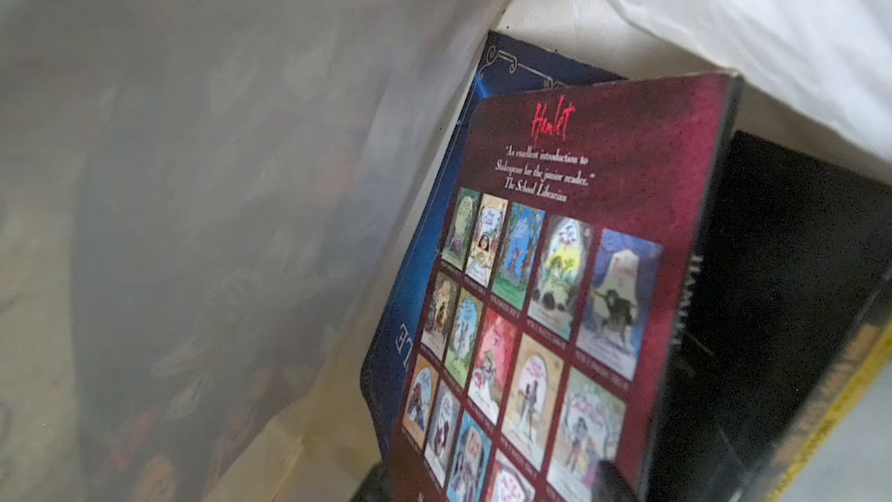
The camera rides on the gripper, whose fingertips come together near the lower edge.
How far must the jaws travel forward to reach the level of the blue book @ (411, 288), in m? about 0.127 m
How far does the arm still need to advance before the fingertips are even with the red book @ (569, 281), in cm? about 5.4 cm
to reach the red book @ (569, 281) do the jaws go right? yes
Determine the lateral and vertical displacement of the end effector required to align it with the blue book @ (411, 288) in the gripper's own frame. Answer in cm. left 3.2 cm / down 4.2 cm
